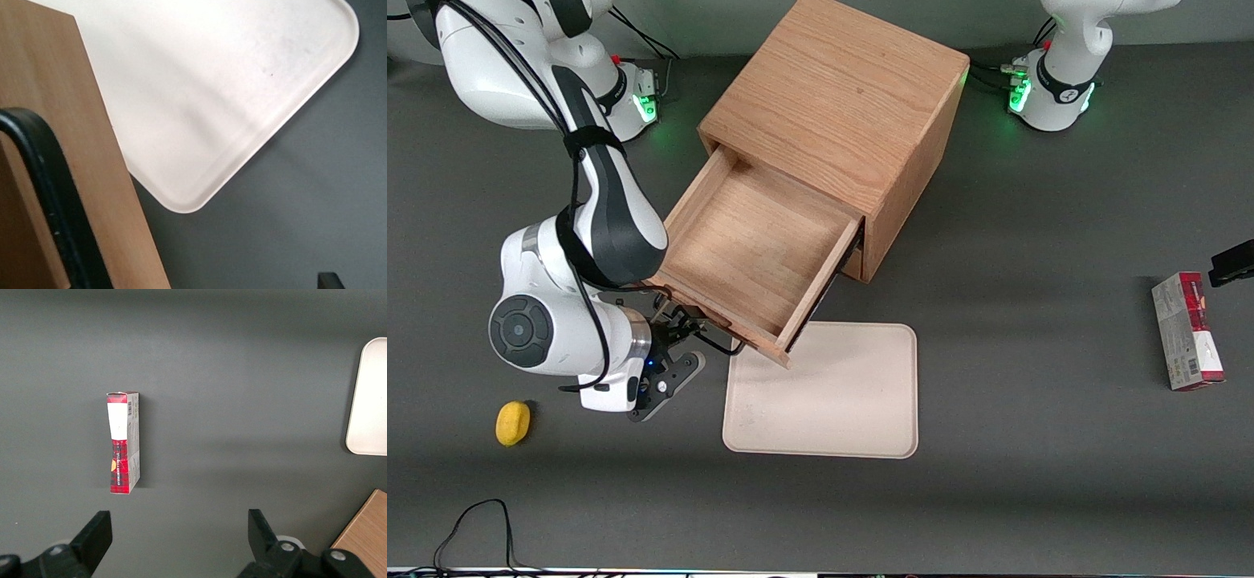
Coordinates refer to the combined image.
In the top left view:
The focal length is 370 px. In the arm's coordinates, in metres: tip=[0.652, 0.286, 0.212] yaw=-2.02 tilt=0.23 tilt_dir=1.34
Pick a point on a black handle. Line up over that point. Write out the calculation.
Black handle: at (63, 222)
Spot straight below the gripper: (269, 168)
Offset right in the picture ~ -0.032 m
Offset up in the picture ~ 0.040 m (measured parallel to the ground, though from here the point appears below the landing spot)
Picture right, in the arm's axes = (cos(yaw), sin(yaw)) = (cos(-2.02), sin(-2.02)) = (-0.434, -0.901)
Picture up, in the arm's axes = (-sin(yaw), cos(yaw)) = (0.901, -0.434)
Move = offset right * picture right + offset up * picture up = -0.032 * (-0.434, -0.901) + 0.040 * (0.901, -0.434) = (0.050, 0.011) m
Target = tip + move = (0.652, 0.286) + (0.050, 0.011) = (0.702, 0.297) m
Distance to move = sqrt(0.050**2 + 0.011**2) = 0.051 m
Lined up before moving (within 0.02 m)? 0.051 >= 0.02, so no
